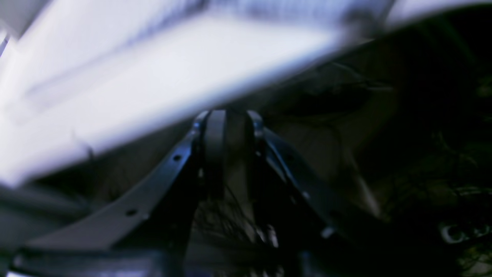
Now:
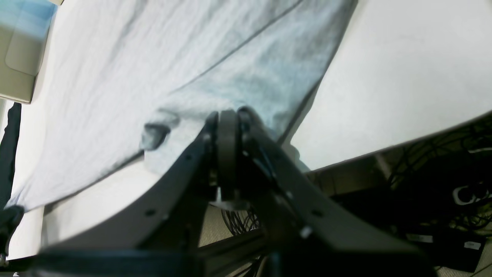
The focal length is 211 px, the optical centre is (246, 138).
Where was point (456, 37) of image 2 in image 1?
out of view
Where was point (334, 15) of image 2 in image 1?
out of view
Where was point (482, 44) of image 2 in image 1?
out of view
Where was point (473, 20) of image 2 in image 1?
out of view
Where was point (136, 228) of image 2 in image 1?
on the gripper
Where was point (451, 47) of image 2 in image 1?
out of view
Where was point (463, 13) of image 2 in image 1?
out of view
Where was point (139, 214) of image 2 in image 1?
on the gripper
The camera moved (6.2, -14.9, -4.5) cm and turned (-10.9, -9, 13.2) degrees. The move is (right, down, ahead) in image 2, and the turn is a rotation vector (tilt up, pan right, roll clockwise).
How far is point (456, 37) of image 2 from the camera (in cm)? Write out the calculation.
Match in image 1: out of view, so can't triangulate
Estimated depth: about 12.1 cm
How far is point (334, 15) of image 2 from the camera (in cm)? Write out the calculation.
Match in image 1: out of view, so can't triangulate
Estimated depth: about 14.6 cm
